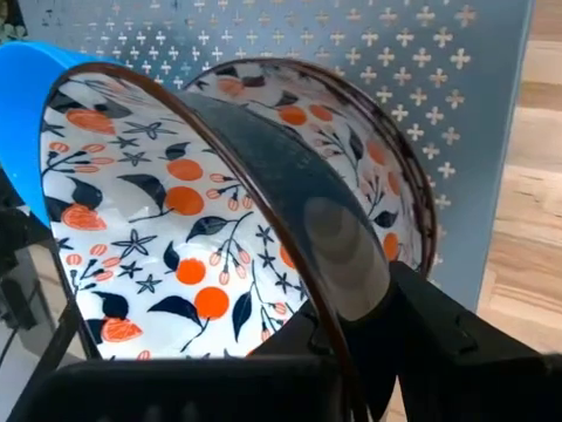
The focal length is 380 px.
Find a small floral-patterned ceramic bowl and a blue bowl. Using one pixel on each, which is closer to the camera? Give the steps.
Small floral-patterned ceramic bowl: at (193, 195), depth: about 15.4 cm
Blue bowl: at (27, 65), depth: about 20.7 cm
Depths: 15.4 < 20.7
Answer: small floral-patterned ceramic bowl
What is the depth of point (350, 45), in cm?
17.4
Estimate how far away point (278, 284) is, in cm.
15.1
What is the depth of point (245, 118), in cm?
8.7
